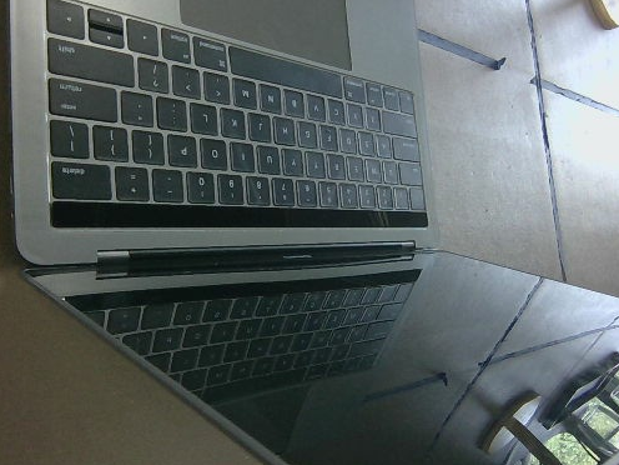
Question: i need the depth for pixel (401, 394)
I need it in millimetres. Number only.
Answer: 176

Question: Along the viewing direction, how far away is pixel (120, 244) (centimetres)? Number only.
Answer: 26.8

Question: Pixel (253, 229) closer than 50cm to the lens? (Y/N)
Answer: Y

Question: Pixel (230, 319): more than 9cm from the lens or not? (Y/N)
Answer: Y

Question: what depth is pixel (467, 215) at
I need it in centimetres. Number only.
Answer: 49.9

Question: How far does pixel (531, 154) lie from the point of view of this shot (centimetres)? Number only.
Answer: 60.2

